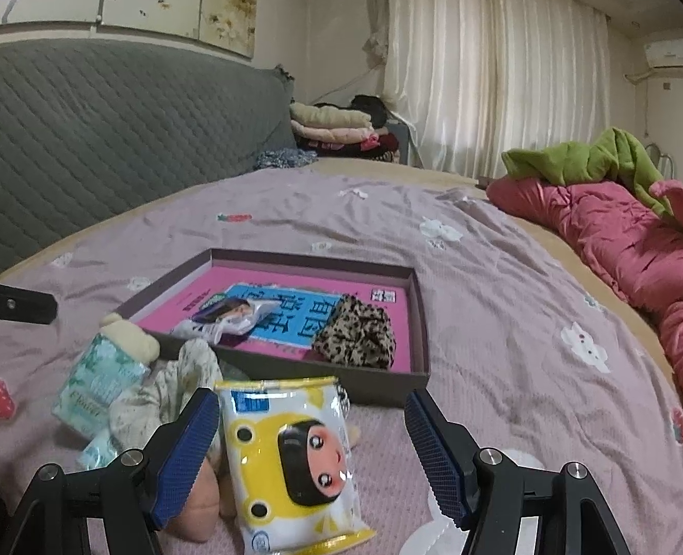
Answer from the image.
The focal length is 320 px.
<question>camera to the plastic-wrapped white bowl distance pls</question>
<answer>I can't answer that: there isn't a plastic-wrapped white bowl in the photo.</answer>
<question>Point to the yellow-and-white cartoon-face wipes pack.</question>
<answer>column 294, row 471</answer>
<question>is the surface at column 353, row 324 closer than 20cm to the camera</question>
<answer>No</answer>
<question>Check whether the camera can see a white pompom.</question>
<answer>No</answer>
